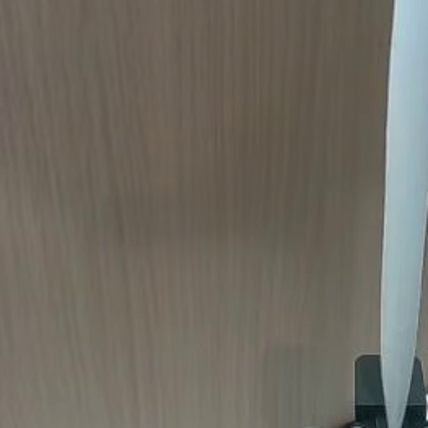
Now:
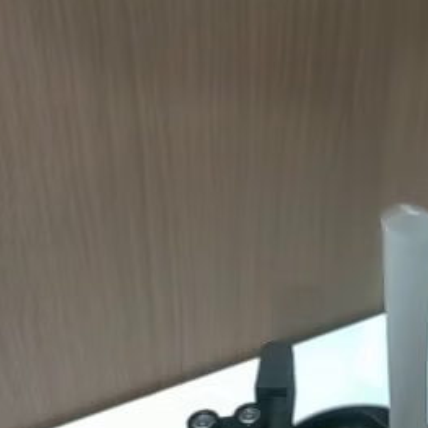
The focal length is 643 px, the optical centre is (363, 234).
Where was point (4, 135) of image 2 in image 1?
[4, 303]
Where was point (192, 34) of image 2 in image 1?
[175, 199]
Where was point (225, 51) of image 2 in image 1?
[204, 209]
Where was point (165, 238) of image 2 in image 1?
[151, 377]
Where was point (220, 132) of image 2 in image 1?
[201, 279]
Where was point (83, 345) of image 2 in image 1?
out of view
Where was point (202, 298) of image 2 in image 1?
out of view
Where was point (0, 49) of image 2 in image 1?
[3, 231]
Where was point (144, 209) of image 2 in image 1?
[131, 353]
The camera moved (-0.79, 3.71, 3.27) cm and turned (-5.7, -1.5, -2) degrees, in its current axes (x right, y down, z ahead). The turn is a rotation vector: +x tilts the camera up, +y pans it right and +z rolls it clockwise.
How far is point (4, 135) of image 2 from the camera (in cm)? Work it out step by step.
Match in image 1: (4, 303)
Lens distortion: too large to triangulate
Estimated depth ≈ 26.0 cm
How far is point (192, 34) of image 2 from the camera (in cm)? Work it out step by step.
Match in image 1: (175, 199)
Lens distortion: small
Without the rotation = (175, 199) rotated by (5.7, 1.5, 2) degrees = (194, 128)
Disparity in y = 128 - 34 = 94 px
Pixels from centre = 128 - 234 = -106 px
Depth = (focal length · move down - pixels from centre · move ahead) / disparity = (643 · 3.71 - (-106) · 3.27) / 94 = (2385.53 - (-346.62)) / 94 = 2732.15 / 94 = 29.1 cm
